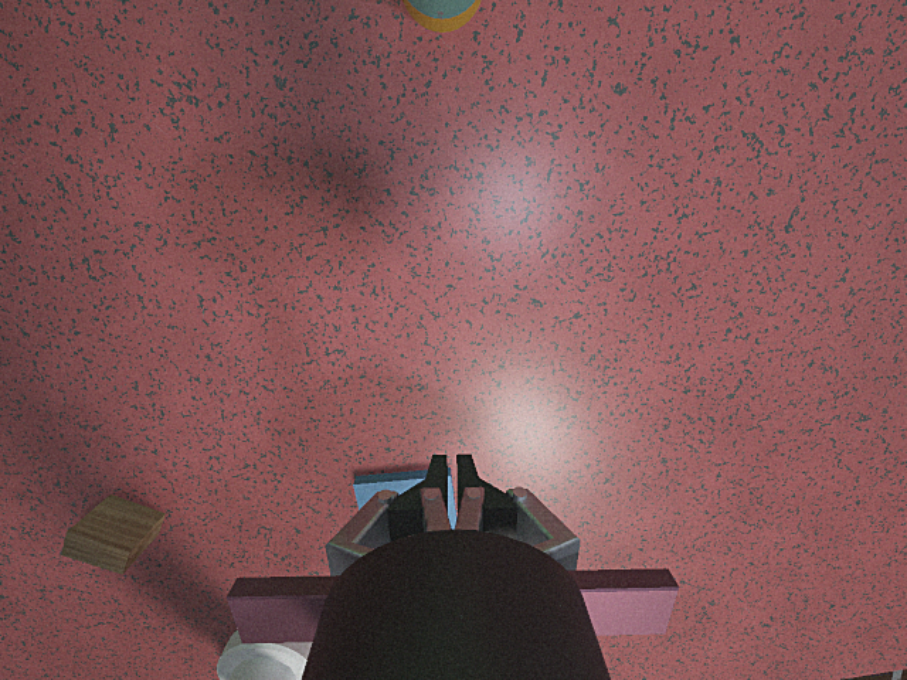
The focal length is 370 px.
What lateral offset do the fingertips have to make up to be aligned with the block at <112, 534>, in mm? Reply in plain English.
Laterally, the block at <112, 534> lies away from the gripper tips by 249 millimeters to the left.
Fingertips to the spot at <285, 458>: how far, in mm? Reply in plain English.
Measured from the fingertips, the spot at <285, 458> is 192 millimeters away.
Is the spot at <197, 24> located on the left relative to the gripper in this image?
Yes.
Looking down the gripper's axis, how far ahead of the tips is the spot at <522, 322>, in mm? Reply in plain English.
The remaining forward travel before the fingers are even with the spot at <522, 322> is 119 millimeters.
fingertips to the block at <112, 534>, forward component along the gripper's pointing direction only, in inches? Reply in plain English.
Measured along the approach axis, the fingertips are short of the block at <112, 534> by 3 inches.
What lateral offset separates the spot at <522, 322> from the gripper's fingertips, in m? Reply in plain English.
The arm's lateral step to align the jaws with the spot at <522, 322> is 0.05 meters to the right.
